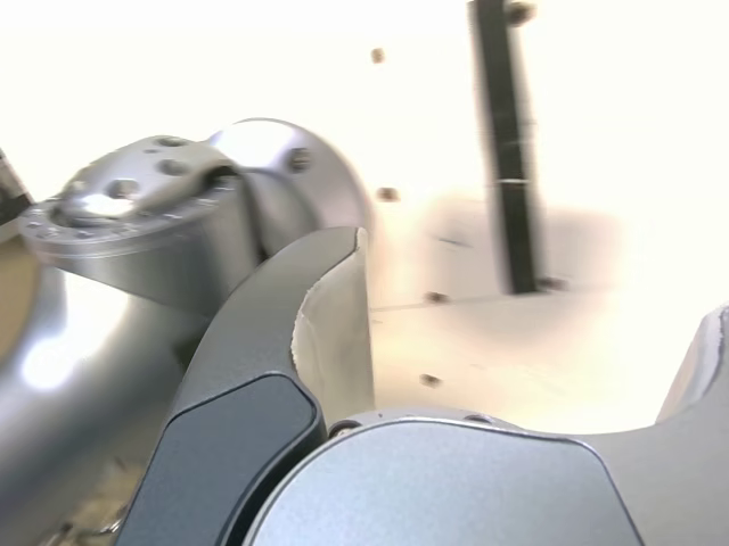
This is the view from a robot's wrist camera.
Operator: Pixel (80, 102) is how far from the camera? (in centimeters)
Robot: 24.0 centimeters.
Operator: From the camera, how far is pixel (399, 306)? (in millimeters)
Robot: 271 millimeters.
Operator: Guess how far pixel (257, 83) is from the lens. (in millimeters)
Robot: 217 millimeters.
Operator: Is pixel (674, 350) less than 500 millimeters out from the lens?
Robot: Yes.
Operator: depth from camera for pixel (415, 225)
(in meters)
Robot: 0.242 meters.
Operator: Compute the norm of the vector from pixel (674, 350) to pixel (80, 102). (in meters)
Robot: 0.360 meters.
